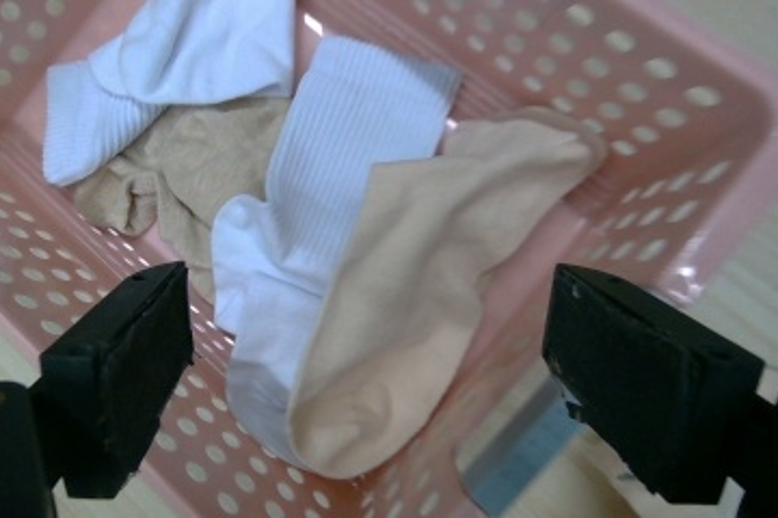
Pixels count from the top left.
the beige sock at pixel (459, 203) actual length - 17.5 centimetres
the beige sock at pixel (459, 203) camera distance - 17.4 centimetres
